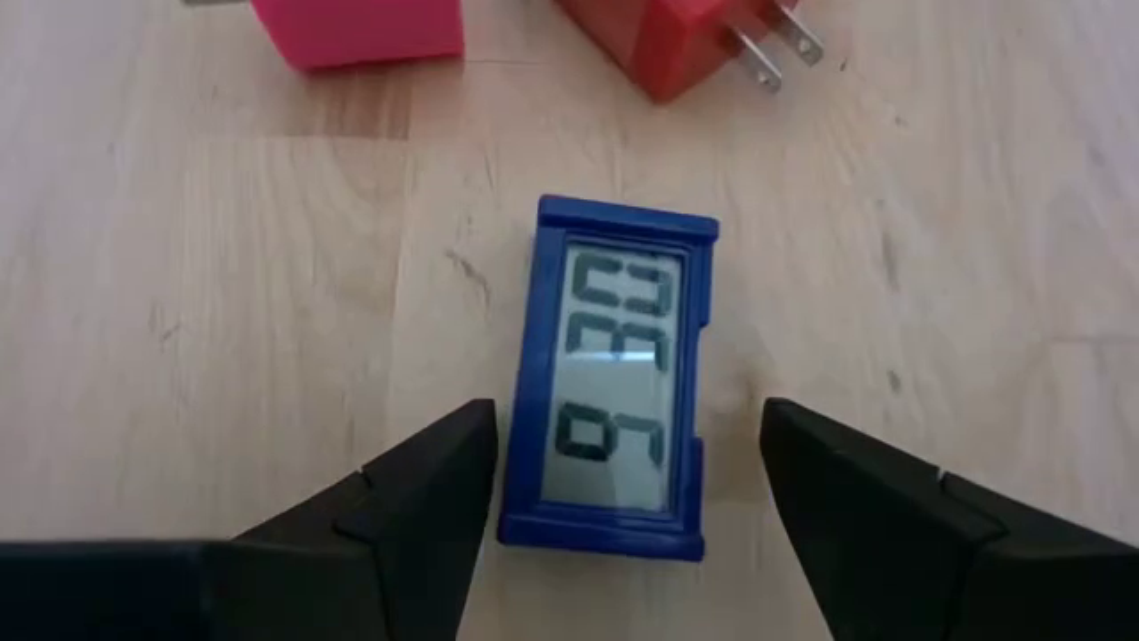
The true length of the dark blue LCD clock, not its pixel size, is 0.060 m.
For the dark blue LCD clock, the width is 0.031 m.
